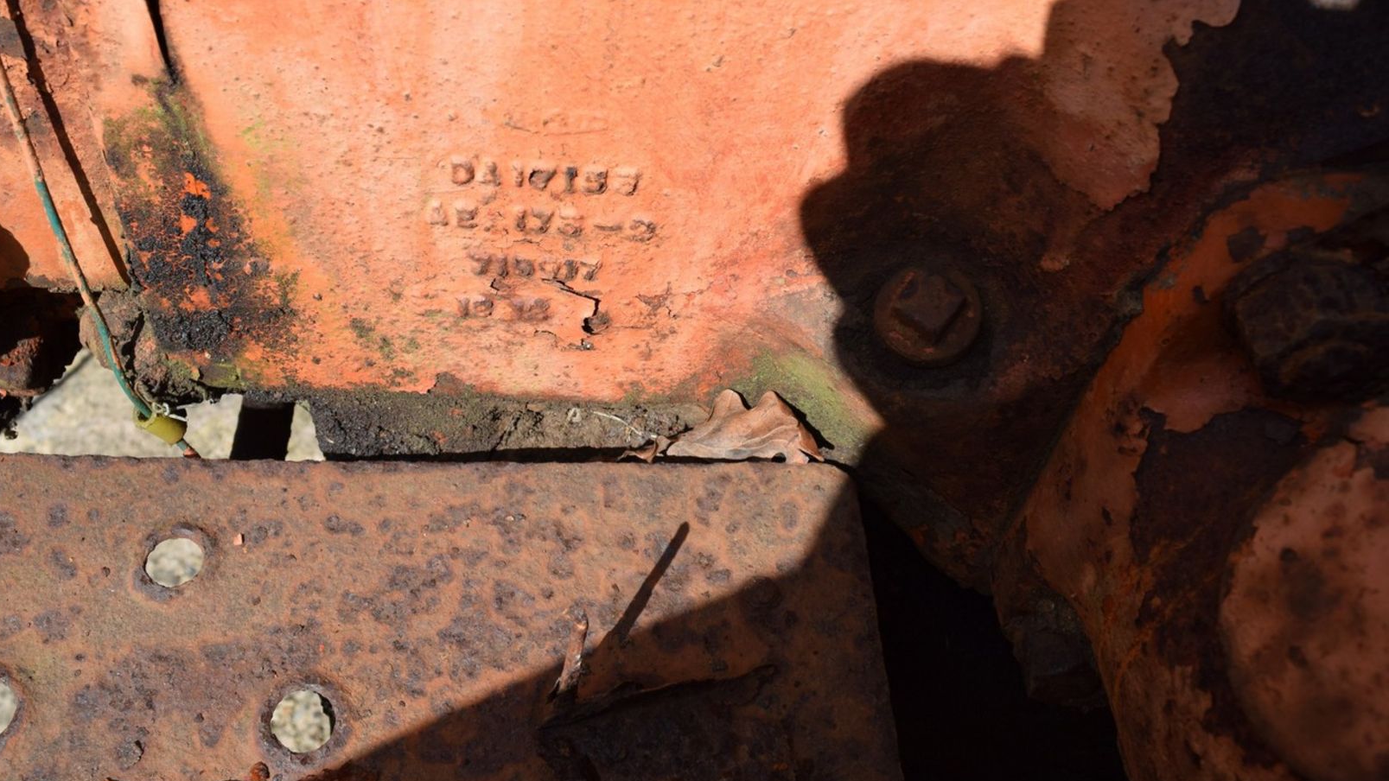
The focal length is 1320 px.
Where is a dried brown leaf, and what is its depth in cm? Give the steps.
Pixel: (747, 432)
Opposite edges: (669, 444), (810, 432)
Size in pixels = √((810 - 669)² + (444 - 432)²) = 142 px
Actual size ≈ 3.6 cm
Distance = focal length × actual size / size in pixels = 1320 × 3.6 / 142 = 33.5 cm
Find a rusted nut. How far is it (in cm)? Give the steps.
Pixel: (928, 314)
Opposite edges: (875, 311), (979, 321)
Size in pixels = √((979 - 875)² + (321 - 311)²) = 104 px
Actual size ≈ 2.5 cm
Distance = focal length × actual size / size in pixels = 1320 × 2.5 / 104 = 31.7 cm
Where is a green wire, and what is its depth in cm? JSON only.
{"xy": [95, 300], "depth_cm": 35.8}
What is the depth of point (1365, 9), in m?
0.269
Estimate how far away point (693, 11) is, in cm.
28.5
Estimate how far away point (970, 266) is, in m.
0.322
